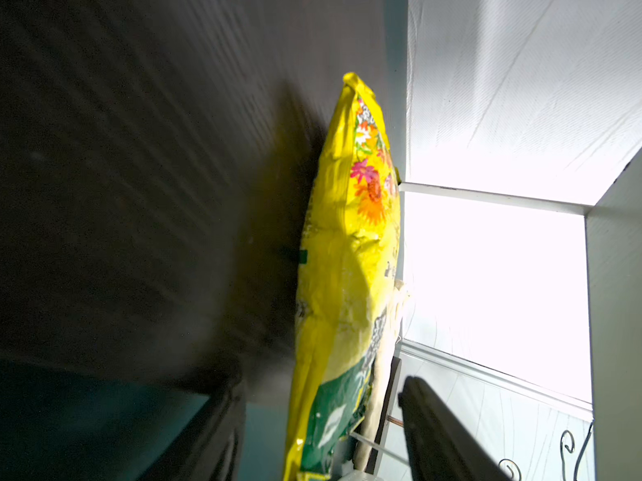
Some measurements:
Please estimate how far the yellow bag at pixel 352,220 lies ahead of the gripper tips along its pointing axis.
Close to 0.027 m.

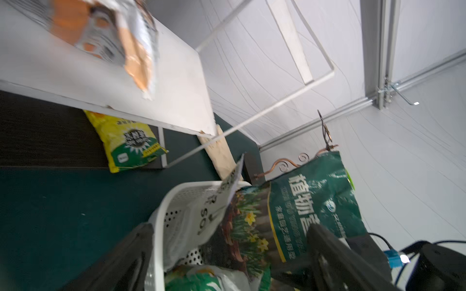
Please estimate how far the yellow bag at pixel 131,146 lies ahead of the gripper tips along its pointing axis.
Close to 0.198 m.

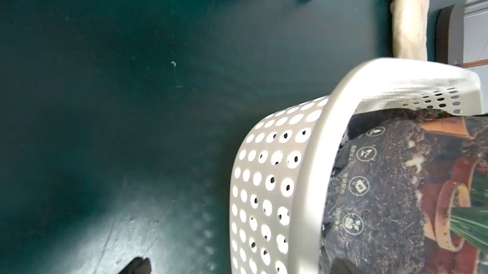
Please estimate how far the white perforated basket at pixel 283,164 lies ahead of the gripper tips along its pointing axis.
Close to 0.032 m.

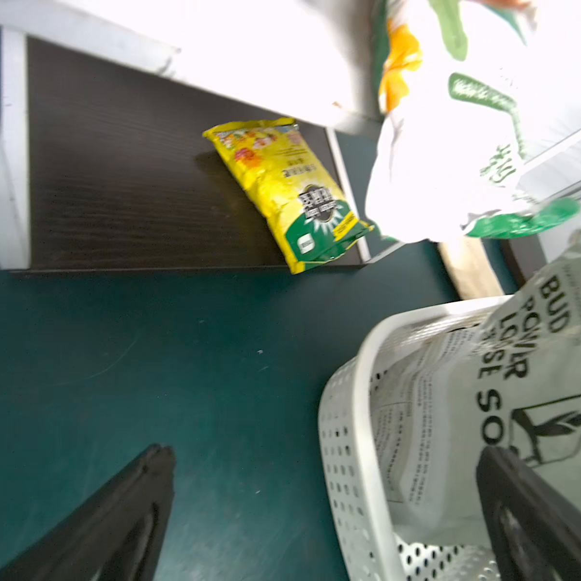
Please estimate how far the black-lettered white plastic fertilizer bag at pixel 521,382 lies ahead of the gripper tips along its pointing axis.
Close to 0.061 m.

